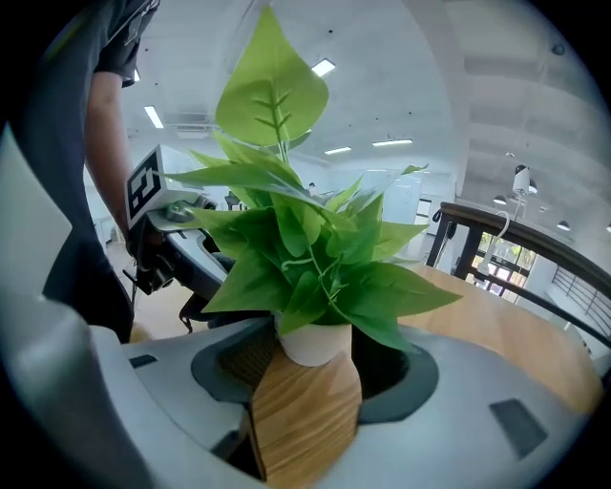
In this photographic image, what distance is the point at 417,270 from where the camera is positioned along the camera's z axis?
45.1 cm

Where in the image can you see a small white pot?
(313, 346)

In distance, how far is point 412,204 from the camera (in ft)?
13.005

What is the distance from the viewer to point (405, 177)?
398.5cm
